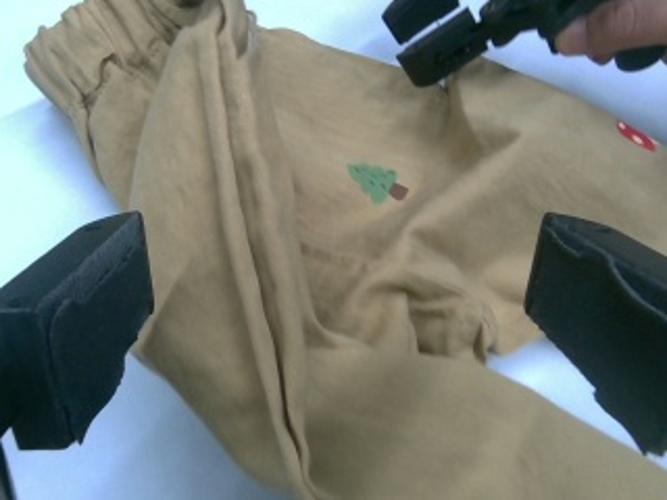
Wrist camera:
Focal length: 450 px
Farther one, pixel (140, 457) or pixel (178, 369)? My answer is pixel (140, 457).
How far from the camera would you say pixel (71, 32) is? I'd estimate 187 mm.
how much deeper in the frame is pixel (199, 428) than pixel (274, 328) 31 mm farther.
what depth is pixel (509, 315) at Estimated at 197 mm.
